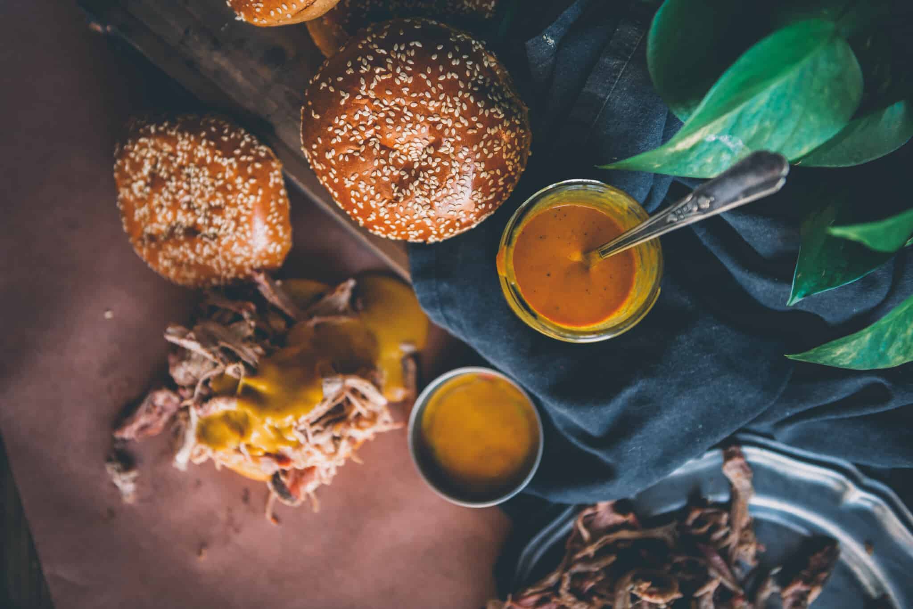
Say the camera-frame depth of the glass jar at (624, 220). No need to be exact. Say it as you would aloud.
thirty-five centimetres
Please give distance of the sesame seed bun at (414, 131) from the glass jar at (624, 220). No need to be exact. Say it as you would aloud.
ten centimetres
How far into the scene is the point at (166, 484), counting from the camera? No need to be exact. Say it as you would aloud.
forty-six centimetres
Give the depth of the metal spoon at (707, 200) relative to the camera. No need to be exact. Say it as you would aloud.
twenty-six centimetres
